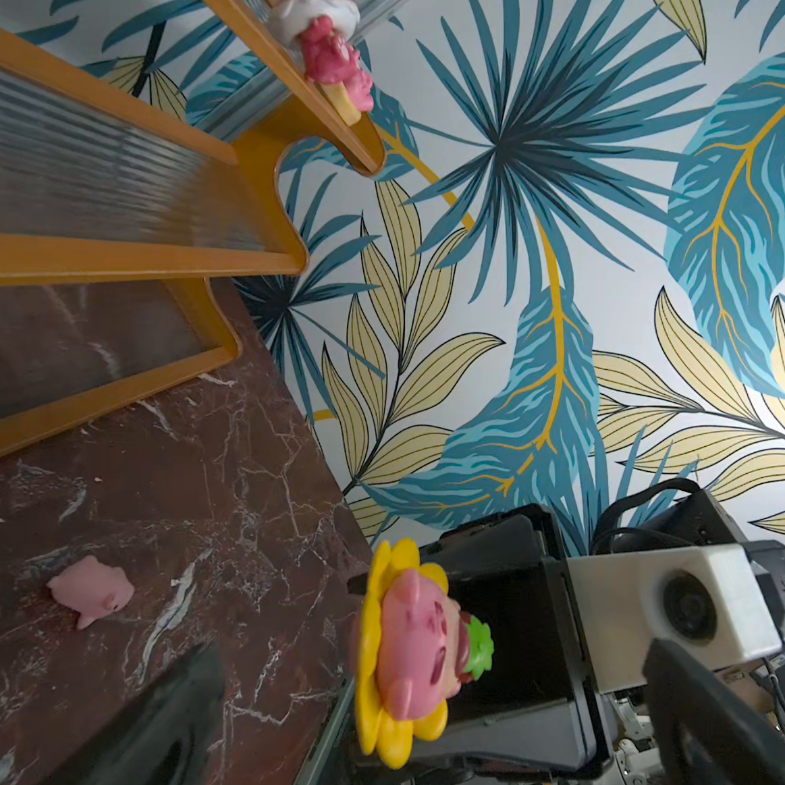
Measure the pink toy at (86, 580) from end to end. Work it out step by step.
True size ~ 3.9 cm
Edge pixels: (76, 562), (106, 615)
Size in pixels = sqrt((106 - 76)**2 + (615 - 562)**2) = 61 px
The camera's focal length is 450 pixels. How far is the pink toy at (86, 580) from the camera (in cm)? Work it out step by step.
Depth = focal length * true size / size in pixels = 450 * 3.9 / 61 = 28.8 cm
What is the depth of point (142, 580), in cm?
36.3
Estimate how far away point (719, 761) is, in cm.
7.2
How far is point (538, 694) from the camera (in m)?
0.176
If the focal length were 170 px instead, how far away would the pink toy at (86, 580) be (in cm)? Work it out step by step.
Depth = focal length * true size / size in pixels = 170 * 3.9 / 61 = 10.9 cm
